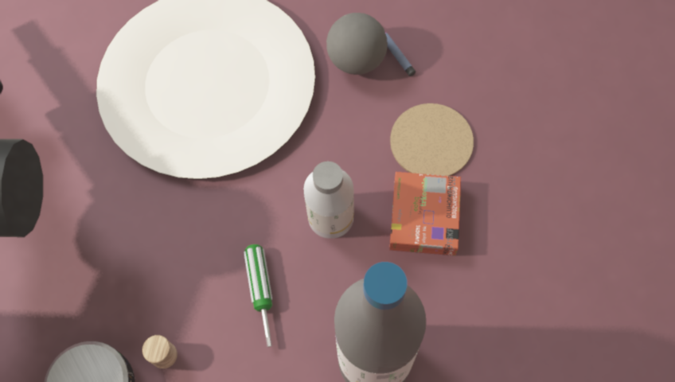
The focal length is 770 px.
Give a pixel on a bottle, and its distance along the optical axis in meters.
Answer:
[379, 326], 0.587 meters

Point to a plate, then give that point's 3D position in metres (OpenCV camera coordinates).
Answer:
[205,85], at (-0.159, -0.128, 0.936)

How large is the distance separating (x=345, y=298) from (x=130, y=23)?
51.3 centimetres

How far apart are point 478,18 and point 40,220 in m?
0.579

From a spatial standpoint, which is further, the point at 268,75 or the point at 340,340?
the point at 268,75

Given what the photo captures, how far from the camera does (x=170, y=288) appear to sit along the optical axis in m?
0.845

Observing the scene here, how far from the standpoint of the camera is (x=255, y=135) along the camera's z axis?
90.2cm

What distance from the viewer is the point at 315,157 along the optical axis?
2.956 feet

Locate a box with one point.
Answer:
(426, 213)

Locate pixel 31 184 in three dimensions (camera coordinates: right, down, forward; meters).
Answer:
(-0.296, -0.007, 0.747)

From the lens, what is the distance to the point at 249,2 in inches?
38.16

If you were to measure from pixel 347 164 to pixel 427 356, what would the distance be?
0.237 meters

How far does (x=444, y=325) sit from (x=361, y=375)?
0.168 m

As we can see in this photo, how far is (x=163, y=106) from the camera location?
926mm

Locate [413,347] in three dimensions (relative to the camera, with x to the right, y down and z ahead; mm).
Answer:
(61, 126, 624)

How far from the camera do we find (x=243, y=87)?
0.934 m

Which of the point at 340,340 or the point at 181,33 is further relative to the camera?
the point at 181,33

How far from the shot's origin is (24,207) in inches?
28.82

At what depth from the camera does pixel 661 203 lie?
871 mm

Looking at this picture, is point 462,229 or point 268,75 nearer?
point 462,229
